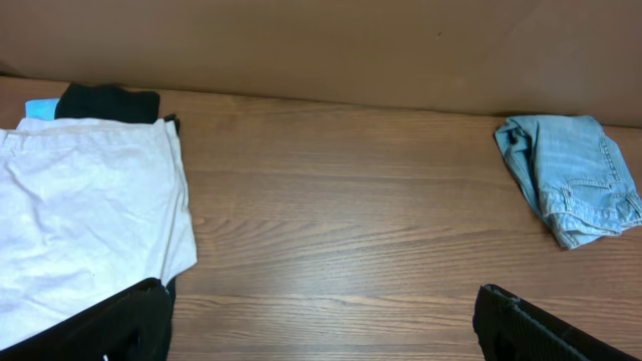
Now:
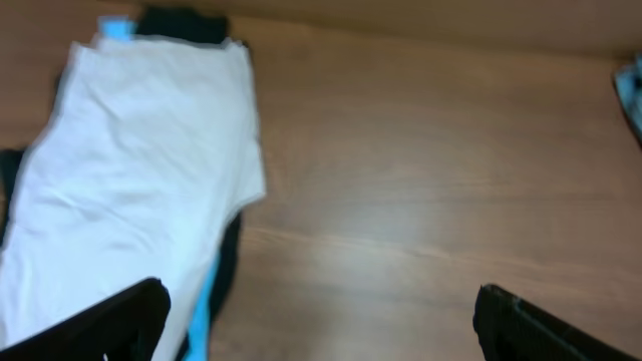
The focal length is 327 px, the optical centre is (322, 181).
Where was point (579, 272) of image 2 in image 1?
hidden
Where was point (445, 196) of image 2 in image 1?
[365, 245]
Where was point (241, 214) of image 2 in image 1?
[172, 283]
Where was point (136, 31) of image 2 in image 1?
[59, 108]
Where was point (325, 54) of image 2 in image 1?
[250, 122]
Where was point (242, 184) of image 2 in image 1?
[173, 253]
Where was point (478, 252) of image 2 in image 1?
[398, 294]
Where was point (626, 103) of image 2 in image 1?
[503, 152]
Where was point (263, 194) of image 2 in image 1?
[195, 260]
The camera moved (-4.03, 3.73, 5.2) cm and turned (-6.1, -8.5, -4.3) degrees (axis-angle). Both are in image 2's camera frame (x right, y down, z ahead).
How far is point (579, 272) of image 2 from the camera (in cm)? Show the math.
Same point in image 1: hidden, so can't triangulate
Depth ≈ 48.3 cm
